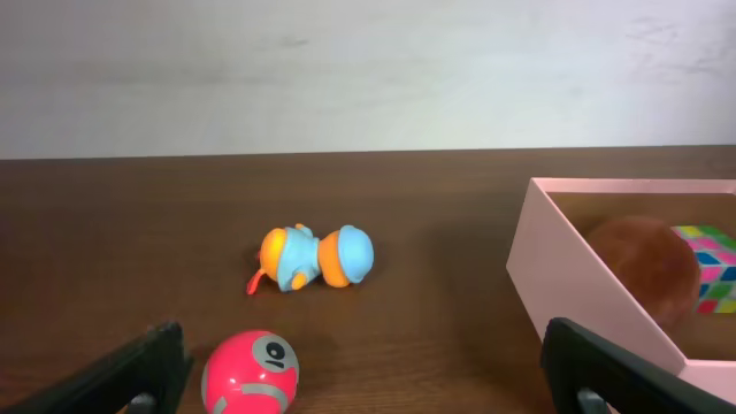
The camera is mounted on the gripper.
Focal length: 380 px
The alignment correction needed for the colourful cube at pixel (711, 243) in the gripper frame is 11.9 in right and 3.9 in down.
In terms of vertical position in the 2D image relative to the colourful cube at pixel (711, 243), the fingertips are further down.
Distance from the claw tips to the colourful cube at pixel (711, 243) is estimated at 15.0 in.
